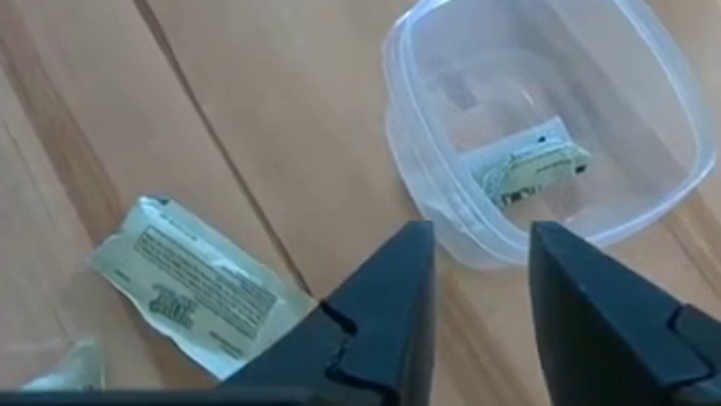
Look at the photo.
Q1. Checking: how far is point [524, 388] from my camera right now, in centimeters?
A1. Approximately 20.9 centimeters.

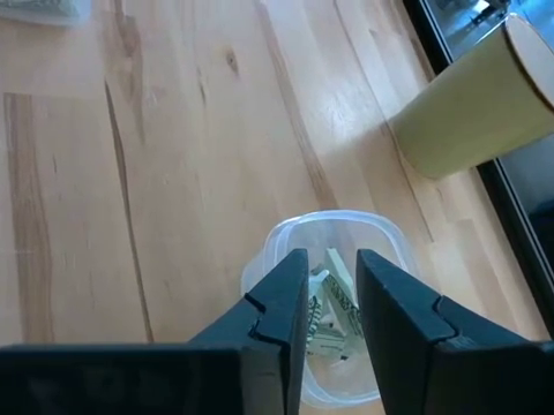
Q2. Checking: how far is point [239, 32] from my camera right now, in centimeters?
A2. Approximately 28.0 centimeters.

